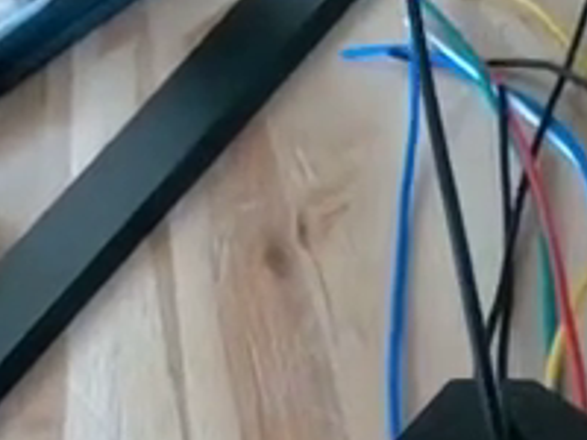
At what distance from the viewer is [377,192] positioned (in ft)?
0.898

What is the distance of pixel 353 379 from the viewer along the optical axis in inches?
9.21

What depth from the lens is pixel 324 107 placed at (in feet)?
1.041

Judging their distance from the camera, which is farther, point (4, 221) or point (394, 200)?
point (4, 221)

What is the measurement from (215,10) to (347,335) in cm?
20.7

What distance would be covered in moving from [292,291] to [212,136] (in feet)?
0.282

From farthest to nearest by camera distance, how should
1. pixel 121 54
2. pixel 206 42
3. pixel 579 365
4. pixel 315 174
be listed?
1. pixel 121 54
2. pixel 206 42
3. pixel 315 174
4. pixel 579 365

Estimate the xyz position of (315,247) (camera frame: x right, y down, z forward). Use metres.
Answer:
(0.007, 0.008, 0.274)

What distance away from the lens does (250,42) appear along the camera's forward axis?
0.355 m

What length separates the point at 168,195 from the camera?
1.088 feet

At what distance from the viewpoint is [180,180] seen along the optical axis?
0.333m

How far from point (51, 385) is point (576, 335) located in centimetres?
17.6

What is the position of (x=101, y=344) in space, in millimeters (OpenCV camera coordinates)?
(-59, 40, 307)

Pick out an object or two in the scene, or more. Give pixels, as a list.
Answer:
- thin black zip tie [421, 45]

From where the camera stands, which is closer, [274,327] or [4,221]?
[274,327]

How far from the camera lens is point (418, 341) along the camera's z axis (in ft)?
0.751

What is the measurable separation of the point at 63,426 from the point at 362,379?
10.7 centimetres

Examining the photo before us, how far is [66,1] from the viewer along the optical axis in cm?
46.2
